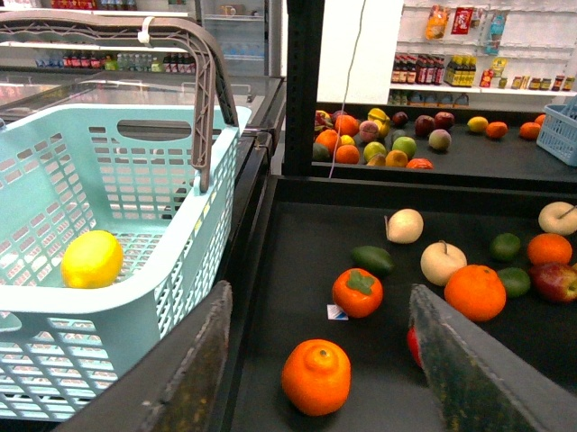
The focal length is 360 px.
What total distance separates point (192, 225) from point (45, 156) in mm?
340

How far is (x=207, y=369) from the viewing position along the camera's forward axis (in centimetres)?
8.0

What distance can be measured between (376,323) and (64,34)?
58.5 centimetres

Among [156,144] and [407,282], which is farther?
[407,282]

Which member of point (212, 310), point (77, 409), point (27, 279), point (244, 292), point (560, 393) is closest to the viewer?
point (560, 393)

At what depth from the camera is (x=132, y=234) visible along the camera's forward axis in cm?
55.6

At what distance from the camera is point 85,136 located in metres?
0.505

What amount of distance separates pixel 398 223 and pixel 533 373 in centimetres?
76.9

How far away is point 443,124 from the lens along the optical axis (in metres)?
1.575

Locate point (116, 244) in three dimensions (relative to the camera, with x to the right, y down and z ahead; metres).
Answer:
(-0.214, 0.029, 0.445)

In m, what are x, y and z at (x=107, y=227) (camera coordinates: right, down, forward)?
(-0.283, 0.010, 0.560)

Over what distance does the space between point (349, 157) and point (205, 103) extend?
956mm

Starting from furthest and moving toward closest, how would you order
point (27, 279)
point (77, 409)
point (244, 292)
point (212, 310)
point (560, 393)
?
point (244, 292), point (27, 279), point (77, 409), point (212, 310), point (560, 393)

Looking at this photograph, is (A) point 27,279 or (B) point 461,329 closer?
(B) point 461,329

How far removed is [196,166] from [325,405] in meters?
0.353

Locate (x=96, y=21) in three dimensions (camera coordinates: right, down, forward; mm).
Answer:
(-149, -155, 276)

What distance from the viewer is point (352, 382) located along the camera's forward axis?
1.756ft

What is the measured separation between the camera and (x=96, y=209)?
545 millimetres

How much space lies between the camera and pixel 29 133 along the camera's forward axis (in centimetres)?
43.9

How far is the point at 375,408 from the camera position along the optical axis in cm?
50.3

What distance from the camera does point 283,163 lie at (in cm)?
98.8

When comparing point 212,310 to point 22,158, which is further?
point 22,158
